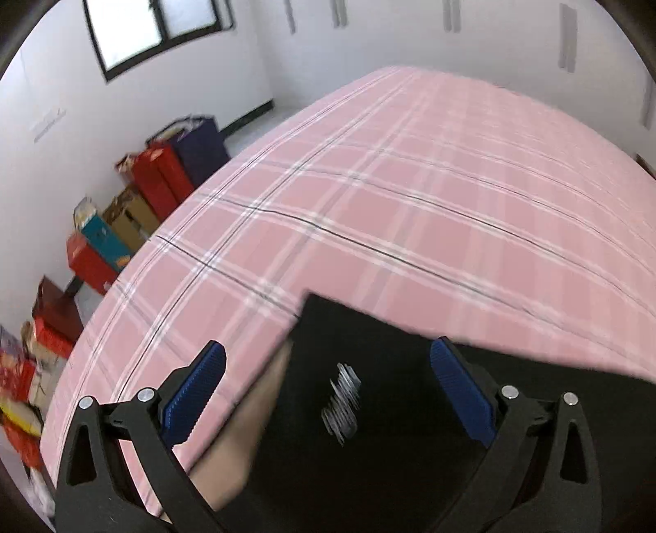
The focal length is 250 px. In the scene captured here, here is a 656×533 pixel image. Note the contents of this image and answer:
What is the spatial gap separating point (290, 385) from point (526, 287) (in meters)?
0.22

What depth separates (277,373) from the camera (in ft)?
0.56

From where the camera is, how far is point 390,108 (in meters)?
0.42

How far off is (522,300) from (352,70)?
1.93 m

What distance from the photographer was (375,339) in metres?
0.17

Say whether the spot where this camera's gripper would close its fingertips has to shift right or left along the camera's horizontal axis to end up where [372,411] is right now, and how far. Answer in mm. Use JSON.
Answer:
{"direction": "right", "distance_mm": 30}

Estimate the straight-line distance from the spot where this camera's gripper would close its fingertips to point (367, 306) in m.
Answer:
0.07

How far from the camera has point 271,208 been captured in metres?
0.27

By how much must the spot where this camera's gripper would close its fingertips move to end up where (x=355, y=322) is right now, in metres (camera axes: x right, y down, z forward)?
(0.021, 0.006, 0.054)

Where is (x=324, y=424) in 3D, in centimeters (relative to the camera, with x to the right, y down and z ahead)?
(-0.2, 10.5, 14.4)

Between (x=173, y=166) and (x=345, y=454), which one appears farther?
(x=173, y=166)

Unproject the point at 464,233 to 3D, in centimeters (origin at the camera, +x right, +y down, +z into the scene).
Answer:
(13.7, -3.4, 22.2)

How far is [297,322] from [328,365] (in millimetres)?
44

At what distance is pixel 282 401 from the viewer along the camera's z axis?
6.13 inches

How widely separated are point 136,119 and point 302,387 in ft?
6.01

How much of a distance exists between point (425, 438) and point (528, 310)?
14.0cm

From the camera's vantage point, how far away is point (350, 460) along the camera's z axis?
127 millimetres

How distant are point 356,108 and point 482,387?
20.40 inches

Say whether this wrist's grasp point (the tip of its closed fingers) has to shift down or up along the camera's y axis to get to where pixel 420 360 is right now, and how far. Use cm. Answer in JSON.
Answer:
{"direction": "down", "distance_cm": 3.1}

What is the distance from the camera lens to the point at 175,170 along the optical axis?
3.374 feet

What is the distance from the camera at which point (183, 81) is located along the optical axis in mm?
1178

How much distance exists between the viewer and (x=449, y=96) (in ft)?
1.52

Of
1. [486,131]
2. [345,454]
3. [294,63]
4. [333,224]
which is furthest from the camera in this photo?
[294,63]

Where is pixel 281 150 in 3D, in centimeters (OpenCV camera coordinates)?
(-7.2, -18.1, 35.3)

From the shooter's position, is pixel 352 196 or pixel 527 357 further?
pixel 352 196

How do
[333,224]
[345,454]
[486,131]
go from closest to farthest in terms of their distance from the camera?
[345,454], [333,224], [486,131]

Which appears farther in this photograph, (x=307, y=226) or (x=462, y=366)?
(x=307, y=226)
